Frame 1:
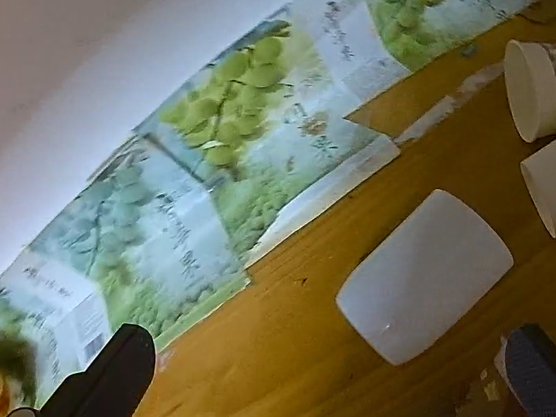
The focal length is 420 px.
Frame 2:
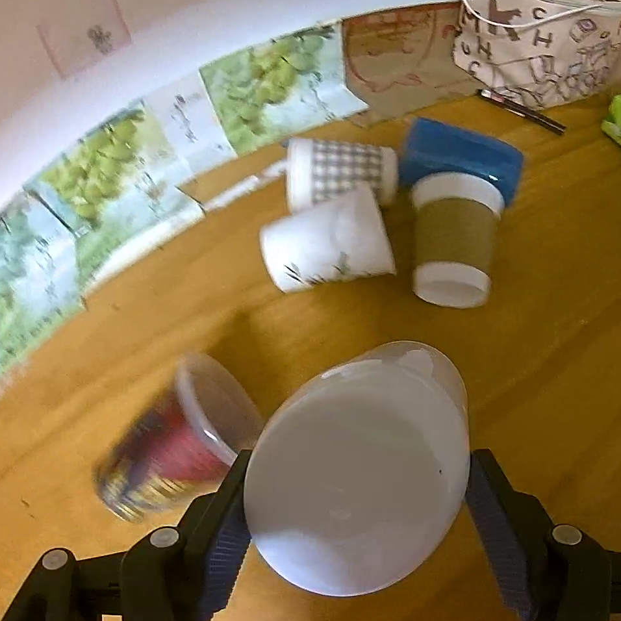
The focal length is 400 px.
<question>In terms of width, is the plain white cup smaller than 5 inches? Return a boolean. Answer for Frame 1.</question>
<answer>true</answer>
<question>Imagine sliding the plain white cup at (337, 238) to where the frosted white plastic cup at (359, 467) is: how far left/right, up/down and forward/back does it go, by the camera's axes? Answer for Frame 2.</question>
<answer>0.6 inches right / 3.9 inches down / 7.1 inches back</answer>
